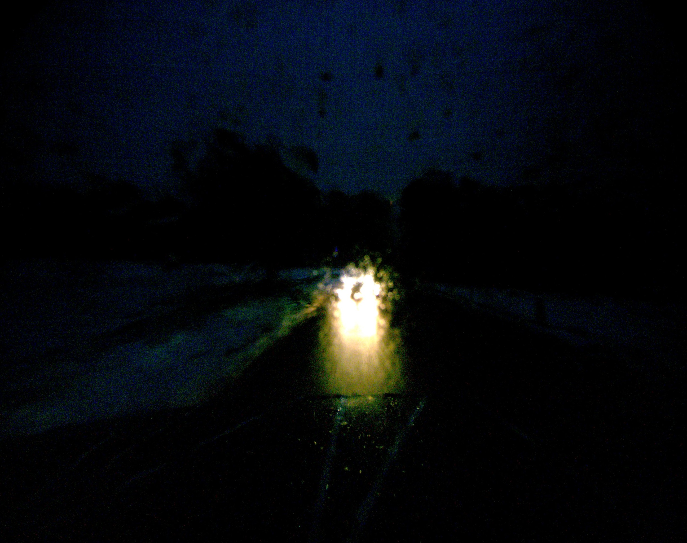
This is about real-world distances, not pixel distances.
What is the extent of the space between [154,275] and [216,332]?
16.3 meters

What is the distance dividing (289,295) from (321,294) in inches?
126

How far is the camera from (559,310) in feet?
59.1

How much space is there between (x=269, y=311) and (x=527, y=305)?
850 inches

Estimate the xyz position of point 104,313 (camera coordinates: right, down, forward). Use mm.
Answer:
(-6762, 1111, 6799)

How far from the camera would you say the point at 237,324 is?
6783mm

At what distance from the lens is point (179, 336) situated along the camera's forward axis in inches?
217

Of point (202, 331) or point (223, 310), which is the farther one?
point (223, 310)

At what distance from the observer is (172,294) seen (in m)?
10.2

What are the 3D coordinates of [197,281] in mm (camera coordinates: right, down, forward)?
(-8789, 440, 14394)

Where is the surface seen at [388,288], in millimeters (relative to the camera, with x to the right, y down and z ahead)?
(3881, 1291, 21533)

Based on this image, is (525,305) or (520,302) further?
(520,302)

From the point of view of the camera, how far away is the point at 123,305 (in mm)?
7795

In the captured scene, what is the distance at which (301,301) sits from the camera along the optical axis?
12.0 meters

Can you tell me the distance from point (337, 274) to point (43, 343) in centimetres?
2815

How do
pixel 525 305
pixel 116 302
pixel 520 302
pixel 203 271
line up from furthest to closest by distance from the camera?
pixel 203 271
pixel 520 302
pixel 525 305
pixel 116 302

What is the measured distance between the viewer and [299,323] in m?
7.88

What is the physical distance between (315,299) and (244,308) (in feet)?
16.2

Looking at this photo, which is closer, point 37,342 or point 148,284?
point 37,342

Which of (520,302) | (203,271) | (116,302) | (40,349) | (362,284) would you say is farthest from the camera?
(203,271)

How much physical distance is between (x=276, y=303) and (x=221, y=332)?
4255mm

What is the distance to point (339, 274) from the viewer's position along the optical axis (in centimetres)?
3313

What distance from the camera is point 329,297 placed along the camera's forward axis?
15.5 m
